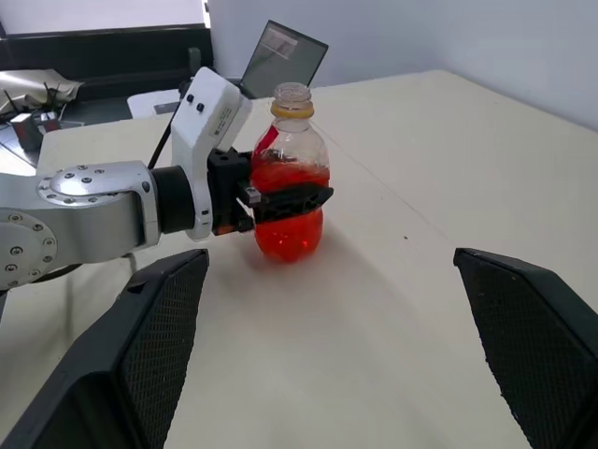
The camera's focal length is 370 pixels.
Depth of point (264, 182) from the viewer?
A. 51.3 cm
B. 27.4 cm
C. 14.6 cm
B.
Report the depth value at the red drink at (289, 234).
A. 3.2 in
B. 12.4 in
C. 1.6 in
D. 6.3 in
B.
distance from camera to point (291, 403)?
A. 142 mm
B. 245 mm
B.
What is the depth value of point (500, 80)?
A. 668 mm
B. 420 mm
A.
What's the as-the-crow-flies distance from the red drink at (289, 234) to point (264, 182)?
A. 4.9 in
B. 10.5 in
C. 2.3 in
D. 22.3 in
C.
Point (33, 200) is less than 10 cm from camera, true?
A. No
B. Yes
A.
